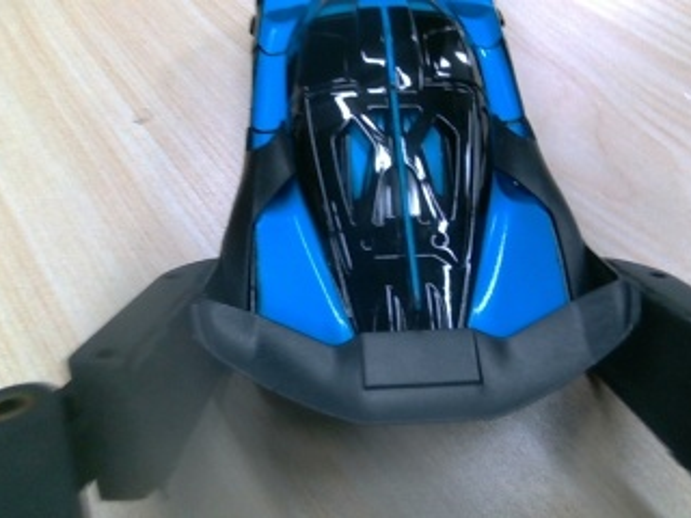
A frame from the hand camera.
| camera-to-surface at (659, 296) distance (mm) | 71 |
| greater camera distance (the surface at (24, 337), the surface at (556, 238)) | surface at (24, 337) |
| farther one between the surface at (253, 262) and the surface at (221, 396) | surface at (221, 396) |
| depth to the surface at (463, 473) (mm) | 92 |
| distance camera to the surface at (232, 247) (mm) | 80 |
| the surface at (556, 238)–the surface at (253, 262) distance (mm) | 50 |
